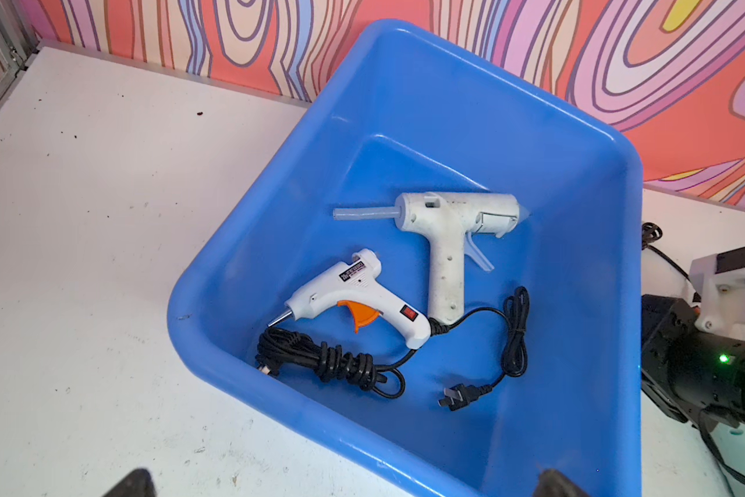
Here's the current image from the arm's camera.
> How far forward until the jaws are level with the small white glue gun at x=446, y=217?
The approach-axis offset between the TCP and the small white glue gun at x=446, y=217 is 34.0 cm.
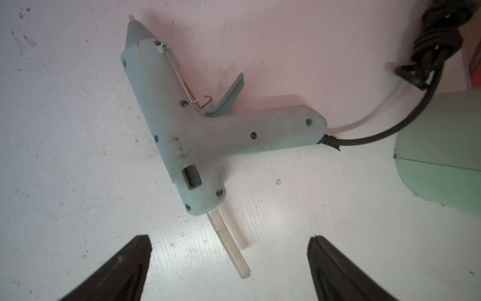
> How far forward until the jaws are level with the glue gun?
The approach-axis offset between the TCP and the glue gun is 7.3 cm.
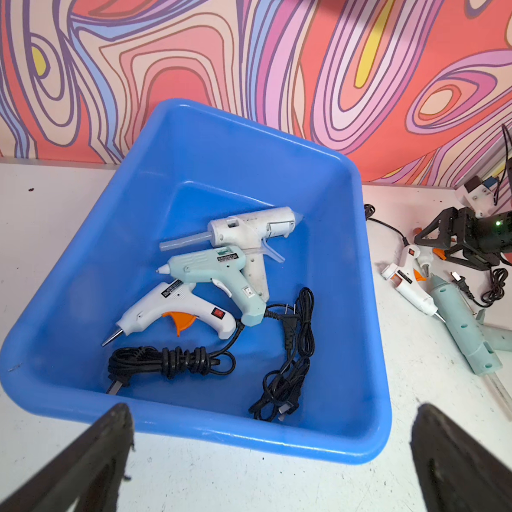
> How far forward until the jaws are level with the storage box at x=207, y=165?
The approach-axis offset between the TCP and the storage box is 42.8 cm.
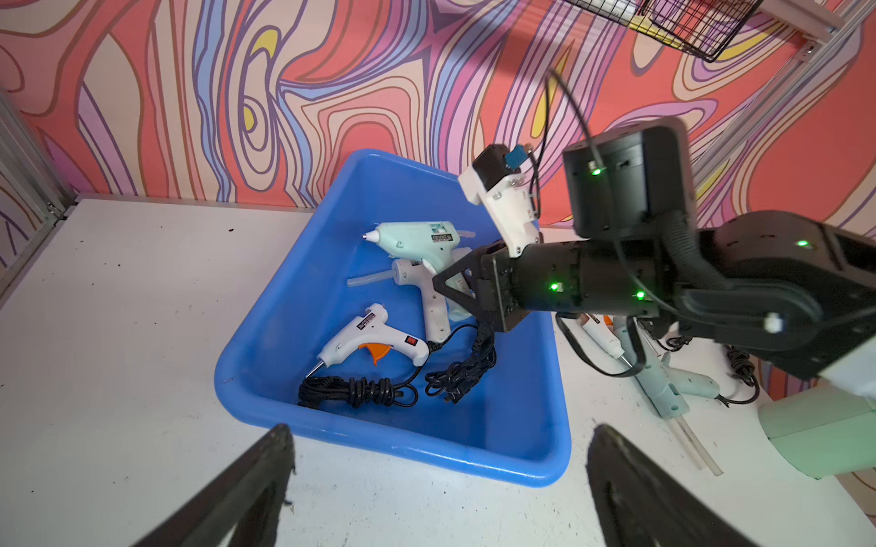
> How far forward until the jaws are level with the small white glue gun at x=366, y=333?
The approach-axis offset between the TCP and the small white glue gun at x=366, y=333 is 25.5 cm.
